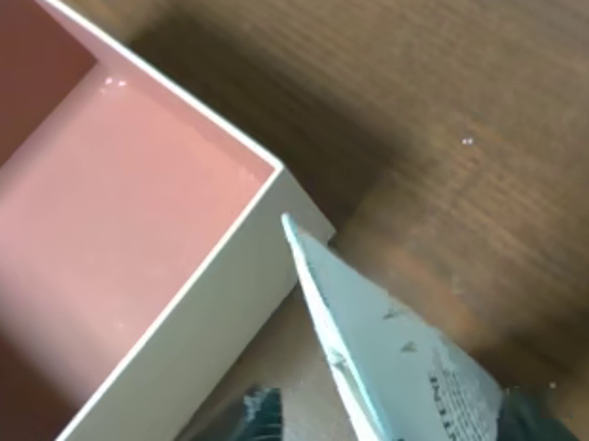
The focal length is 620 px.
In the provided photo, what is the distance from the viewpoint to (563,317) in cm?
26.9

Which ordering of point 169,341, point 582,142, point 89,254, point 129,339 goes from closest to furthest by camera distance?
point 169,341 < point 582,142 < point 129,339 < point 89,254

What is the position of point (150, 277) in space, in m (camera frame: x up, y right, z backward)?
(-0.029, -0.073, -0.333)

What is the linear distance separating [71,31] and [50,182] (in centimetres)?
8.7

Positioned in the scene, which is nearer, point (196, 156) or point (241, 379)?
point (241, 379)

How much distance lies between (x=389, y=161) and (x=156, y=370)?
152 mm

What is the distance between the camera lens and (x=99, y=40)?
28.6 centimetres

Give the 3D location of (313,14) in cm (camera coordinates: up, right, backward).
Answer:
(11.9, 1.2, -35.5)

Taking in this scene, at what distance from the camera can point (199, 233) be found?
1.091 ft

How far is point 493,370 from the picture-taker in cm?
27.1

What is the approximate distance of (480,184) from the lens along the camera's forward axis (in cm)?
29.8

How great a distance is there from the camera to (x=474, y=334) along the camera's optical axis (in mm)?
278

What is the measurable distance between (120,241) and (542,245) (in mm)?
220

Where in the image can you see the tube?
[417, 373]

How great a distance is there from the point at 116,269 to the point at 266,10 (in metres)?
0.17

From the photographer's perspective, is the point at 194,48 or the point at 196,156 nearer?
the point at 196,156

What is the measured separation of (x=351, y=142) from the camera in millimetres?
324

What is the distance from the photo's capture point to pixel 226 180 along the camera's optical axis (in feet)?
1.11
